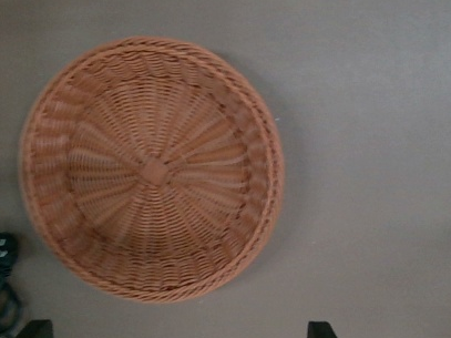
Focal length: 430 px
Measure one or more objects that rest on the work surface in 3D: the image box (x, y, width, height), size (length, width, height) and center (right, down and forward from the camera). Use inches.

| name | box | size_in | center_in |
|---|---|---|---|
| round wicker basket | [20, 38, 264, 265] | [11.1, 11.0, 2.3] | [-3.2, 0.2, 19.4] |

